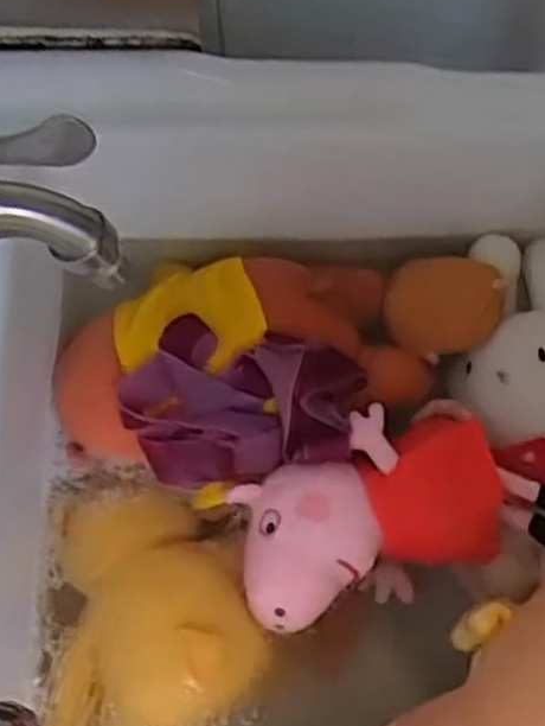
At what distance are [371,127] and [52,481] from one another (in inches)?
11.18

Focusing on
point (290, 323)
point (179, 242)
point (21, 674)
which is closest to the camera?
point (21, 674)

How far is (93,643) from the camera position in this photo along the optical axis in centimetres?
50.1

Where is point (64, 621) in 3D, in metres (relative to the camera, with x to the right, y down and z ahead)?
(-0.111, 0.139, 0.507)

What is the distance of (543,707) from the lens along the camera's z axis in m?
0.334

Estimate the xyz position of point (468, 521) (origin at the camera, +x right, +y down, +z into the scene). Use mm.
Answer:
(111, 89, 511)

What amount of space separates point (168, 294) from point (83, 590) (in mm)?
174

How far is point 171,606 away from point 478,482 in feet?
0.595

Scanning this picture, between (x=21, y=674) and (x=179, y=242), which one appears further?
(x=179, y=242)

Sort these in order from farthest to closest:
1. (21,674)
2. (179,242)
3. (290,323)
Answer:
(179,242) > (290,323) > (21,674)

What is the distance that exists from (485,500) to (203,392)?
171mm

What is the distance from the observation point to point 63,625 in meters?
0.506

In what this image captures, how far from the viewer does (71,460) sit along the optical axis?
1.797 ft

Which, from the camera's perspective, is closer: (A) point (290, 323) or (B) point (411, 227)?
(A) point (290, 323)

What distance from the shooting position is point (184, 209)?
1.942 ft

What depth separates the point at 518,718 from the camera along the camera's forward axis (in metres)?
0.338

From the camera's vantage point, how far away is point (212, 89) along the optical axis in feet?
1.800

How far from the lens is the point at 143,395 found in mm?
525

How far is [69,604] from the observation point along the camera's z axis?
51.0 cm

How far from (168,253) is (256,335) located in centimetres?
12.1

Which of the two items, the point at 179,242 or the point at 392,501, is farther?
the point at 179,242

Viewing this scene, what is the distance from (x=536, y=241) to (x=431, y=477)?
8.09 inches

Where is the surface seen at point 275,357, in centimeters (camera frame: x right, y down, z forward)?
(0.2, -0.3, 52.1)
